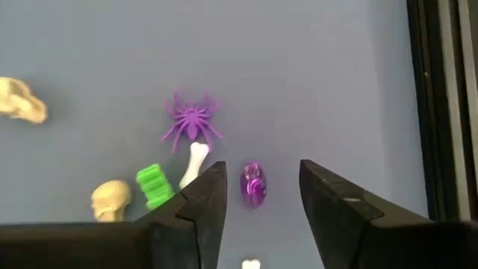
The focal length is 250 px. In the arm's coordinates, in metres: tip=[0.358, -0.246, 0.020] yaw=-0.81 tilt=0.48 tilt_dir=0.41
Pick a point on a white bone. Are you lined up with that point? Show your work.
White bone: pixel (195, 164)
Going straight down, the gripper lands at: (251, 172)
Gap right in the picture ≈ -0.029 m
Gap up in the picture ≈ 0.004 m
Picture right, in the arm's axes = (cos(yaw), sin(yaw)) = (cos(-0.81), sin(-0.81)) = (0.689, -0.724)
Picture up, in the arm's axes = (-sin(yaw), cos(yaw)) = (0.724, 0.689)
Move = gap right × picture right + gap up × picture up = -0.029 × (0.689, -0.724) + 0.004 × (0.724, 0.689) = (-0.017, 0.024) m
New position = tip + move = (0.358, -0.246) + (-0.017, 0.024) = (0.341, -0.222) m
Length of the move = √((-0.017)² + 0.024²) = 0.029 m
Lined up (within 0.02 m)? 0.029 ≥ 0.02, so no
